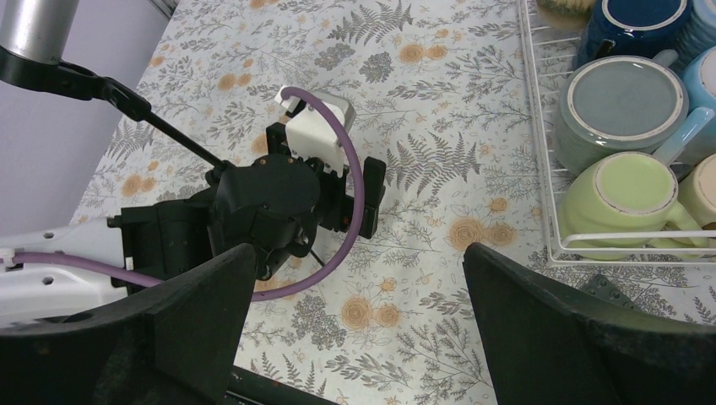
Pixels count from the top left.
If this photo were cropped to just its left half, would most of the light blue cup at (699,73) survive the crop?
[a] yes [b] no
[b] no
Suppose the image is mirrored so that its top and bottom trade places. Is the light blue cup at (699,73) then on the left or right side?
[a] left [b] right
[b] right
